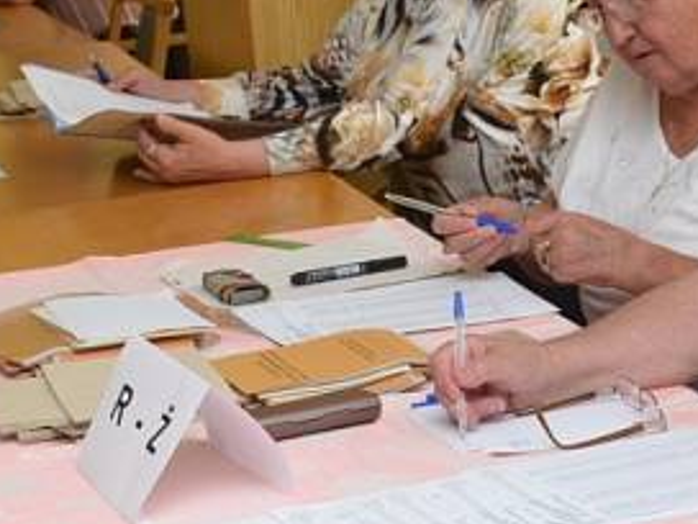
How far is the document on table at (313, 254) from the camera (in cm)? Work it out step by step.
Edge pixels: (177, 286), (440, 243)
True size ~ 35.3 cm
Size in pixels = sqrt((440 - 177)**2 + (286 - 243)**2) = 266 px
Focal length ~ 2350 px
Distance = focal length * true size / size in pixels = 2350 * 35.3 / 266 = 311.9 cm
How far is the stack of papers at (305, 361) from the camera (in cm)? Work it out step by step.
Edge pixels: (220, 379), (424, 351)
True size ~ 22.4 cm
Size in pixels = sqrt((424 - 220)**2 + (379 - 351)**2) = 206 px
Distance = focal length * true size / size in pixels = 2350 * 22.4 / 206 = 255.5 cm
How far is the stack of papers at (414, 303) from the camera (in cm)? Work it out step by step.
Edge pixels: (248, 328), (534, 293)
True size ~ 35.1 cm
Size in pixels = sqrt((534 - 248)**2 + (328 - 293)**2) = 288 px
Distance = focal length * true size / size in pixels = 2350 * 35.1 / 288 = 286.4 cm
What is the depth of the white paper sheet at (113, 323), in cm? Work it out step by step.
Edge pixels: (35, 310), (213, 327)
True size ~ 21.7 cm
Size in pixels = sqrt((213 - 35)**2 + (327 - 310)**2) = 179 px
Distance = focal length * true size / size in pixels = 2350 * 21.7 / 179 = 284.9 cm
